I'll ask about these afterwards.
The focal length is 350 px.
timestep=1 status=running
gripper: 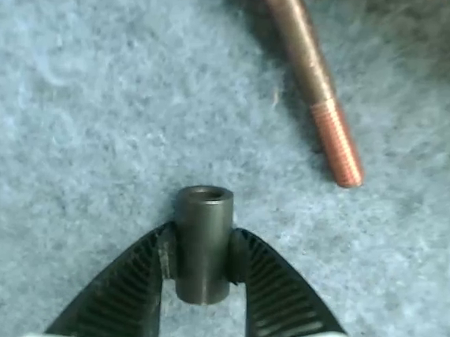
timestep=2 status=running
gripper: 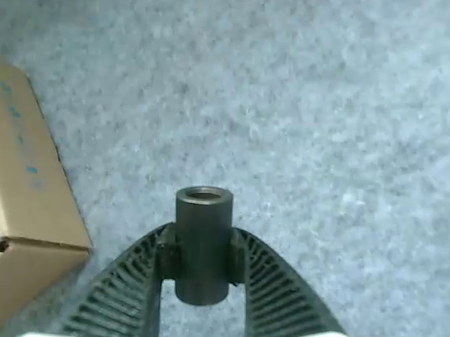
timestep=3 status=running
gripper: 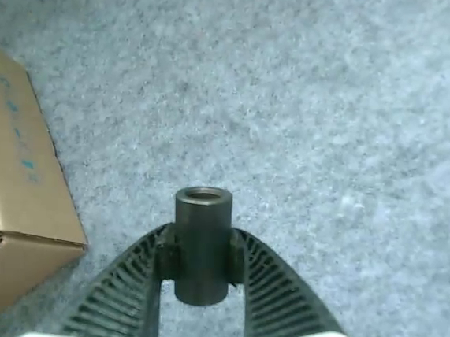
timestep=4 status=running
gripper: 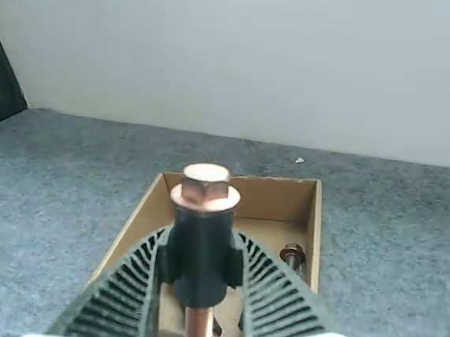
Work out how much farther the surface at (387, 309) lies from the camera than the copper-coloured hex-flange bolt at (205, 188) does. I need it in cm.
15.2 cm.
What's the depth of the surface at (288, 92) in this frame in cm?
42.4 cm.
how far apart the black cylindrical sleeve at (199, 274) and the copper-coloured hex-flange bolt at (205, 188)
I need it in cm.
2.9 cm.
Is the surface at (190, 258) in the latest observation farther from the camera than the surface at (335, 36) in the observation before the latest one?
No.
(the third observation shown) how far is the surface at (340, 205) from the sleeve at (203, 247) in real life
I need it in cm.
7.2 cm.
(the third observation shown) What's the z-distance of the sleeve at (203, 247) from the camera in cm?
10.8 cm.
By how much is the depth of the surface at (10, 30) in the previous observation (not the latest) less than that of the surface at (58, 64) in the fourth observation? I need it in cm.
30.4 cm.
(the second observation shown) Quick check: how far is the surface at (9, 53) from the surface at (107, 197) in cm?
16.3 cm.
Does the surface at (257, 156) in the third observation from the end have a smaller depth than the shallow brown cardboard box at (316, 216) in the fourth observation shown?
Yes.
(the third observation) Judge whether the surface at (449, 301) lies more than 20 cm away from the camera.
No.
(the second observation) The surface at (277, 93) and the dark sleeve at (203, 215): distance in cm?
9.6 cm.
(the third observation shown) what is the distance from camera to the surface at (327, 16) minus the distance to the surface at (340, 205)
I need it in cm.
3.0 cm.
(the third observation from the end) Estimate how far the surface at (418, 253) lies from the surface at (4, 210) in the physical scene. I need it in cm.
17.3 cm.
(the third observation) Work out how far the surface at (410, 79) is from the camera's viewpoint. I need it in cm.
15.9 cm.
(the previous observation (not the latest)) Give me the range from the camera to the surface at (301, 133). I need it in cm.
16.9 cm.
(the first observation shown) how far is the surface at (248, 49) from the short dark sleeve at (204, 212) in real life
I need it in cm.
5.1 cm.
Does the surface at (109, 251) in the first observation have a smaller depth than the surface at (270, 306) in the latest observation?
No.
